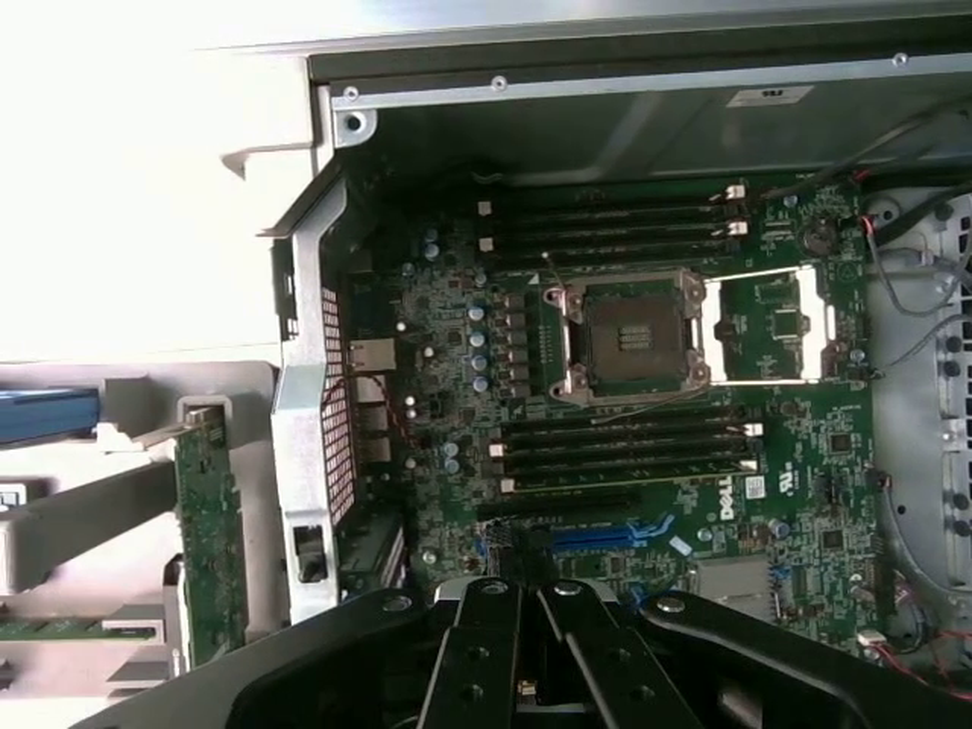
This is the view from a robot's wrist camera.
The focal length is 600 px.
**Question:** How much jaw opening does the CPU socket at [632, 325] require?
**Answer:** 8.0 centimeters

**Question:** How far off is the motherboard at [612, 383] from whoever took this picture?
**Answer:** 35.1 centimeters

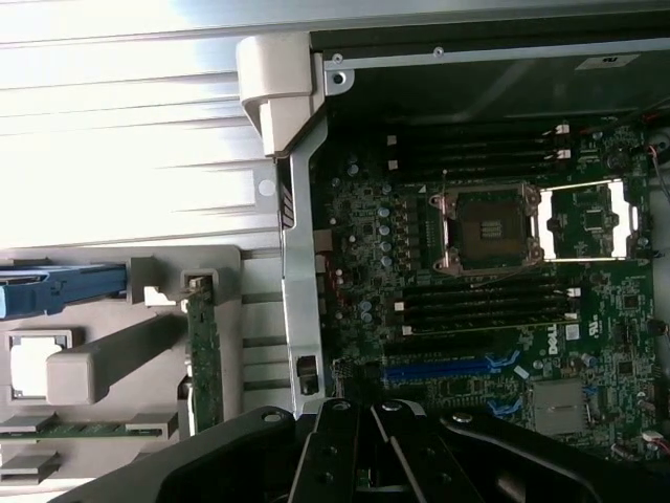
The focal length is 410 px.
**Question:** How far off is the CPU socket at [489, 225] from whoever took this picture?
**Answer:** 35.1 centimeters

